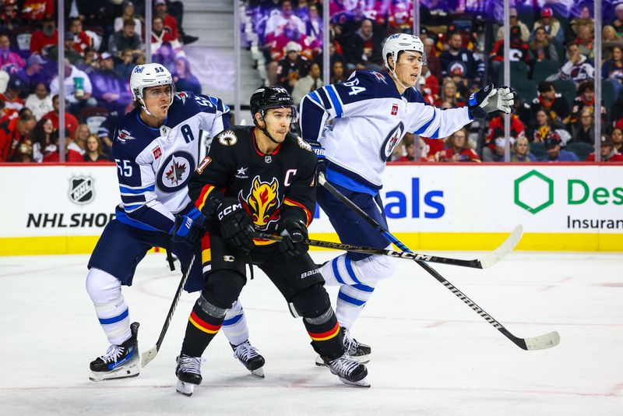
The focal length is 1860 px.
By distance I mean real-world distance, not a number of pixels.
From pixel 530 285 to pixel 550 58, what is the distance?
6.03 metres

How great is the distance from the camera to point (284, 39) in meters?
18.1

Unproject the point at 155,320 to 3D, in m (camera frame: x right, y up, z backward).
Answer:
(-0.79, -0.57, -9.38)

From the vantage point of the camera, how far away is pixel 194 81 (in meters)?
17.7

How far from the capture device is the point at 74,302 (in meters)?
10.7

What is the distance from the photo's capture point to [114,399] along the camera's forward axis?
6.07 meters

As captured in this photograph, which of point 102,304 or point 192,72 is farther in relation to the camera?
point 192,72

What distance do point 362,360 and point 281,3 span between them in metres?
11.1

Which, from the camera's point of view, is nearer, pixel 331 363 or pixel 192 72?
pixel 331 363

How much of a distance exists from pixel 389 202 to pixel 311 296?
1038 centimetres

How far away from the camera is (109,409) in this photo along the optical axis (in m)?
5.79

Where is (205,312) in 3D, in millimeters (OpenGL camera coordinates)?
(-346, -341, -6105)

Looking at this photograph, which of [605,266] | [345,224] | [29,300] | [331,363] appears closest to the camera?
[331,363]

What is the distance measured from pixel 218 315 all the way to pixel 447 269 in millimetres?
8077

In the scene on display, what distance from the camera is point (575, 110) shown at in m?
17.1

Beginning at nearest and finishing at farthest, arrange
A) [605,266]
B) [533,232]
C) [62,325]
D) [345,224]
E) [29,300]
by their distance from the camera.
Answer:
1. [345,224]
2. [62,325]
3. [29,300]
4. [605,266]
5. [533,232]

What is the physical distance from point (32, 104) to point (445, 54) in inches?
157

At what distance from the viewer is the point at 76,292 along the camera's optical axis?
11.5m

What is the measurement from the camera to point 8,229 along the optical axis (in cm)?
1614

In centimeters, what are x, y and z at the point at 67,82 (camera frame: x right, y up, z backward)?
(-225, 116, -1717)

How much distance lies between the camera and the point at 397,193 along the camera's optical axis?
1664cm

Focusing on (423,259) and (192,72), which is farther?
(192,72)

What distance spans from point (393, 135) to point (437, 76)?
32.3 feet
